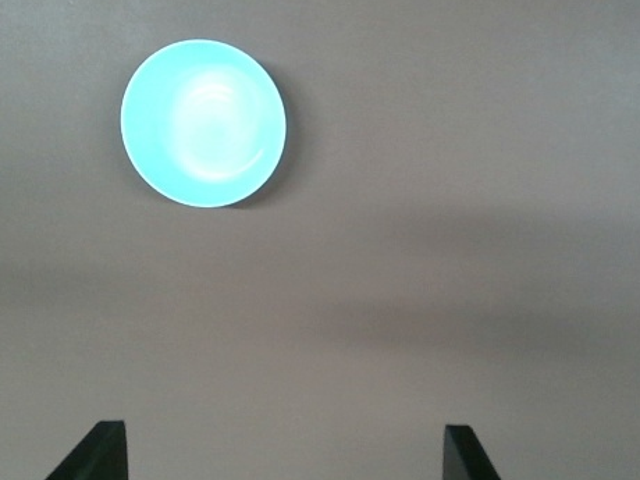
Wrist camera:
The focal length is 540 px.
[request] What depth does the camera see the blue bowl at (203, 121) at? Say it as you would aloud.
[reply] Forty-three centimetres.
[request] Pixel (135, 220) is how far from the camera? Say it as you would aloud.
[reply] Forty-five centimetres.
[request] Next: pixel (284, 384) or pixel (130, 0), which is closer to the camera?
[reply] Pixel (130, 0).
[request] How far back from the lens is pixel (146, 283)? Say it as you would aloud.
[reply] Forty-six centimetres.
[request] At what distance from the camera does pixel (80, 150) appear? Say it as you would aloud.
[reply] Forty-four centimetres.
[request] what is distance of pixel (459, 157) to the camera
Say it as you would aloud.
[reply] Forty-four centimetres.
[request] What distance is pixel (425, 362) from the camera at? Say it as you would aloud.
[reply] Forty-eight centimetres.
